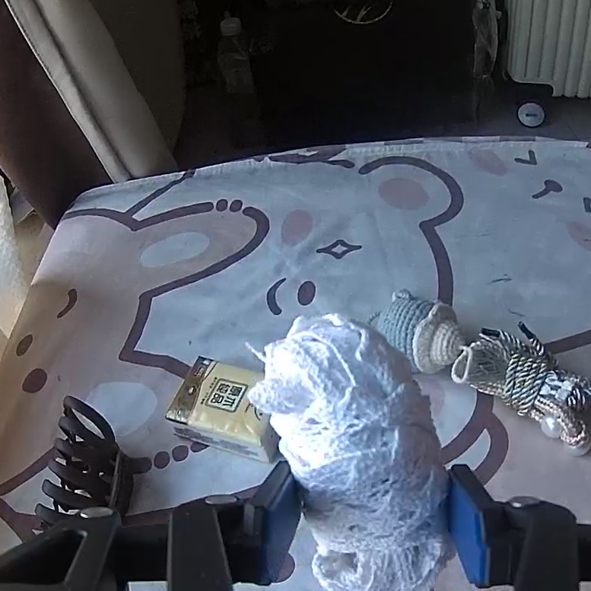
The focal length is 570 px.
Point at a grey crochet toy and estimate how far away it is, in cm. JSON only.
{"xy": [508, 367], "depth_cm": 35.4}
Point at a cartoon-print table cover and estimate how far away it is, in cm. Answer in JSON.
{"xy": [157, 274], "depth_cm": 47.3}
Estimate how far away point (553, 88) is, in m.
0.881
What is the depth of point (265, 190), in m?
0.529
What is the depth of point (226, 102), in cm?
87.7
